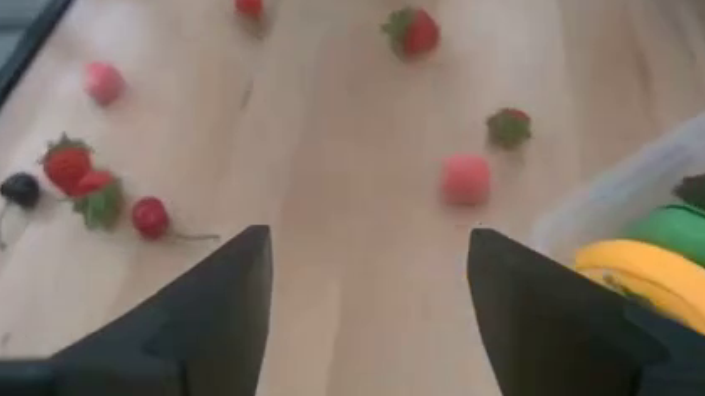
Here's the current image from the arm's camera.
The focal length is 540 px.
To grasp the strawberry at pixel x=412, y=29, what opening width is needed (cm)? Tell me briefly.
To fit around the strawberry at pixel x=412, y=29, the fingers should spread 3.7cm.
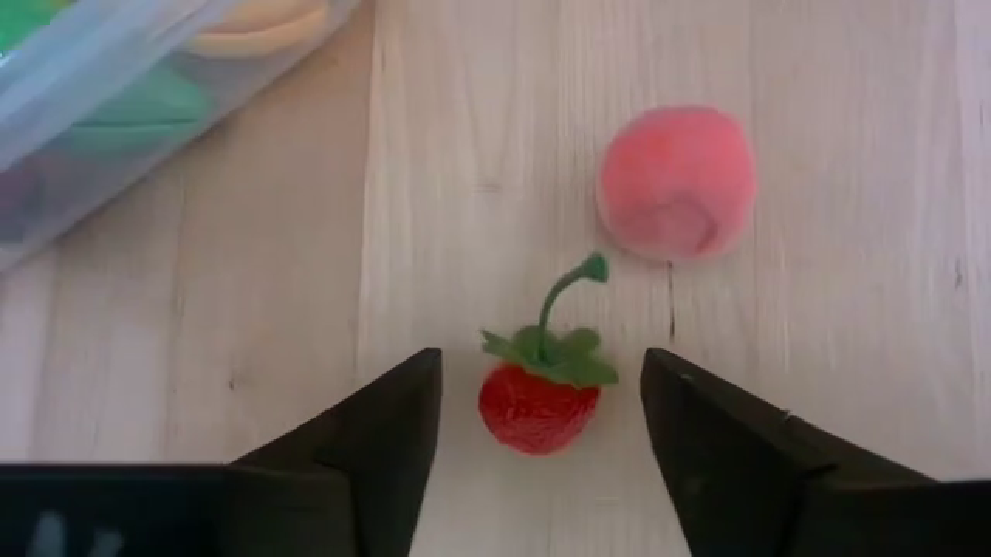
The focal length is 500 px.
To grasp the pink fruit at pixel x=675, y=184, what opening width is needed (cm)? Tell me briefly.
To fit around the pink fruit at pixel x=675, y=184, the fingers should spread 3.0cm.
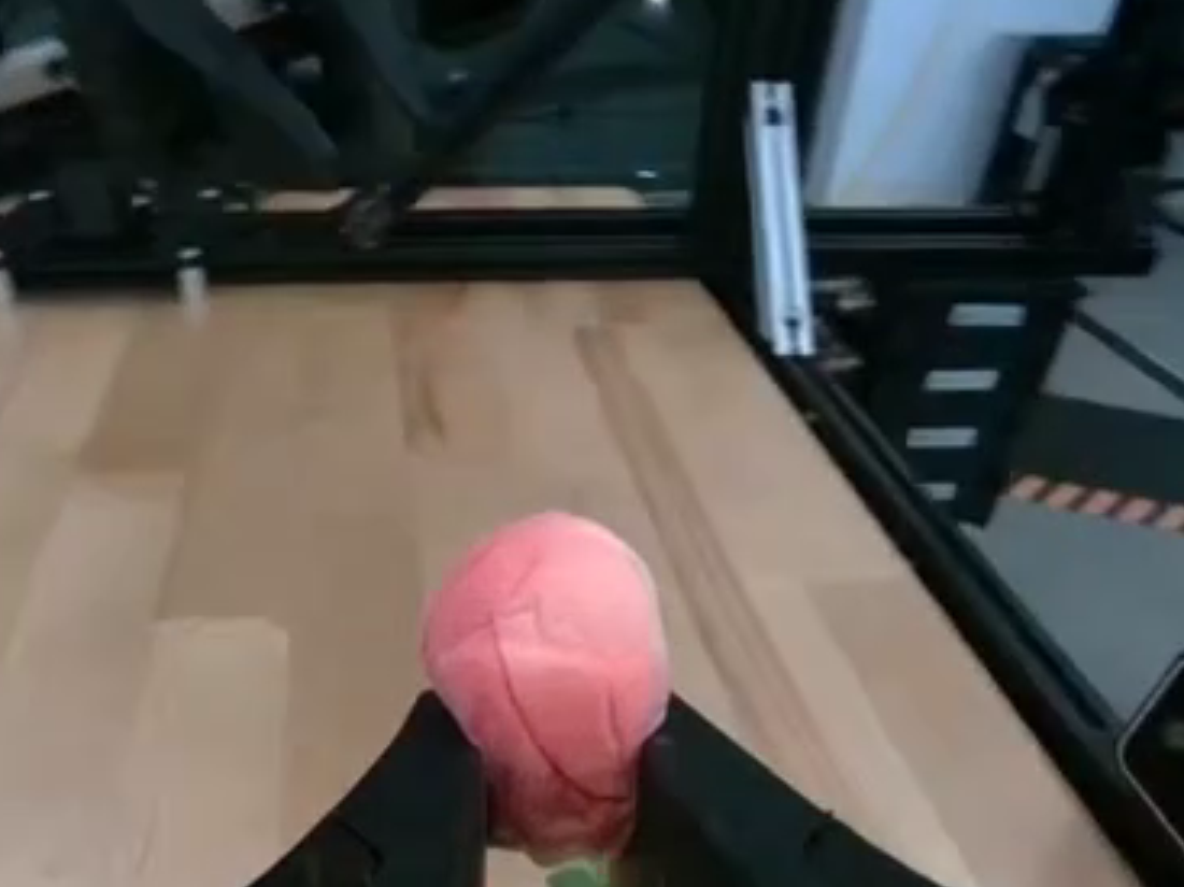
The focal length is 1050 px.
To grasp the small pink ball at pixel x=546, y=627, what opening width is needed (cm)? Tell me briefly.
To fit around the small pink ball at pixel x=546, y=627, the fingers should spread 2.0cm.
